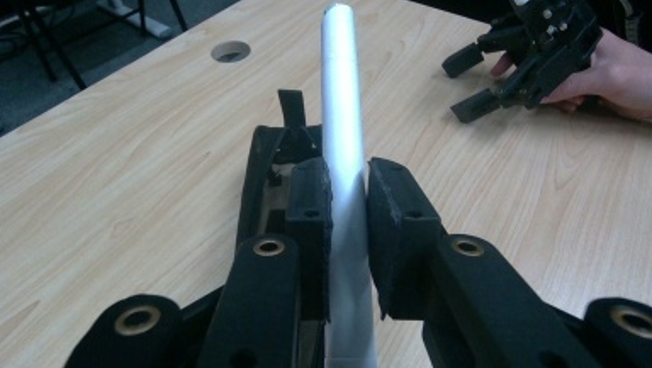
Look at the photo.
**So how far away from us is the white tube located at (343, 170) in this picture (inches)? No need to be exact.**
About 4 in

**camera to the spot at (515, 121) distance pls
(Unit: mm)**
About 383 mm

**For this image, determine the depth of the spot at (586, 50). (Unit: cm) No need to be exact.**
About 32 cm

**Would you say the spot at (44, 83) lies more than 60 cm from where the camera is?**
Yes

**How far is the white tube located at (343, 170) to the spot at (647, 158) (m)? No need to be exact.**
About 0.39 m

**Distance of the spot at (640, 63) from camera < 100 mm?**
No

